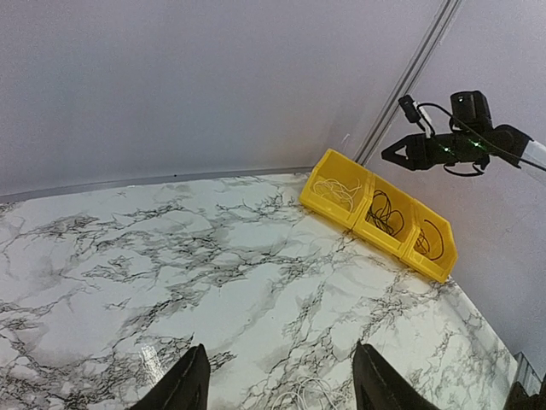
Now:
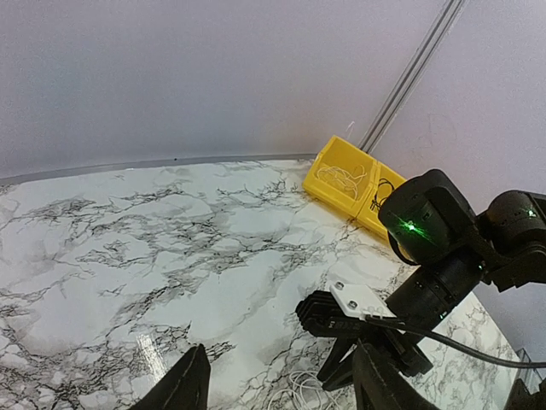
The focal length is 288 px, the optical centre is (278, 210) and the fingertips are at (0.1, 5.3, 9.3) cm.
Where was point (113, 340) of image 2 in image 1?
[120, 351]
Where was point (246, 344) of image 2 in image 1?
[246, 354]
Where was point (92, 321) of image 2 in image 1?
[99, 334]
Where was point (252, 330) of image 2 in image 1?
[253, 340]
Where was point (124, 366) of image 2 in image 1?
[130, 376]
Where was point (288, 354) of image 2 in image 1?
[287, 362]
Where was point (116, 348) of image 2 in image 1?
[122, 358]
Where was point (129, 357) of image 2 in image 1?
[135, 367]
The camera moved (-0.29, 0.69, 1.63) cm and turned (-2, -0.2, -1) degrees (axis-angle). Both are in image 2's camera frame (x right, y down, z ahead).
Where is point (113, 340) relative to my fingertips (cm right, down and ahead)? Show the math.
In image 1: (120, 351)
Lens distortion: too large to triangulate
Depth ≈ 25.1 cm
Right of the camera ≈ -17.5 cm
Down from the camera ≈ 13.8 cm
From the fingertips = (right, down, depth) - fingertips = (-17.5, 13.8, 25.1) - (0.1, 5.3, 9.3) = (-17.6, 8.5, 15.8) cm
Would the fingertips close on that exact spot? no
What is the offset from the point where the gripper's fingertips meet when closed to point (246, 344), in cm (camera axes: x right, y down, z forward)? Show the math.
In image 1: (246, 354)
Lens distortion: too large to triangulate
Depth ≈ 31.0 cm
Right of the camera ≈ -3.8 cm
Down from the camera ≈ 15.6 cm
From the fingertips = (right, down, depth) - fingertips = (-3.8, 15.6, 31.0) - (0.1, 5.3, 9.3) = (-3.9, 10.3, 21.7) cm
Would the fingertips close on that exact spot? no
